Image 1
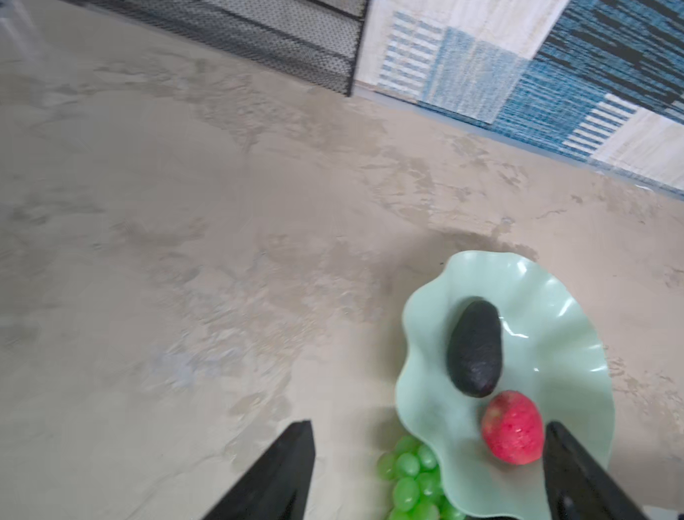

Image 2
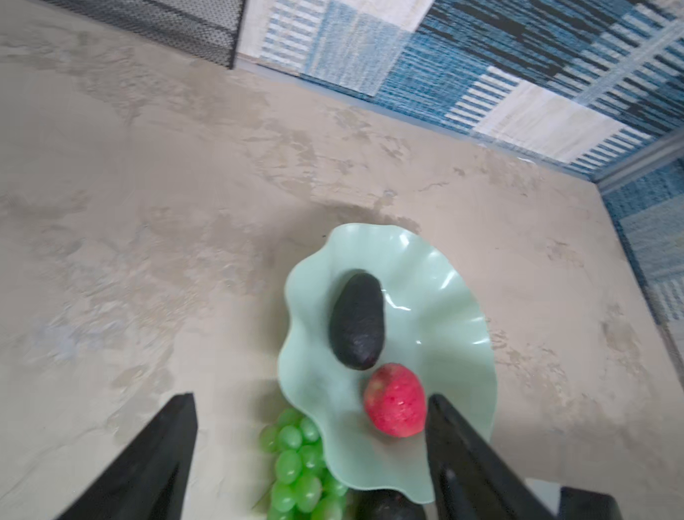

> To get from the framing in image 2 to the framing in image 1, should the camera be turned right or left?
left
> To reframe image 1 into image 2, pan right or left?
right
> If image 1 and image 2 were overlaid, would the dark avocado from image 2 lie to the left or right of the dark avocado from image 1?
left
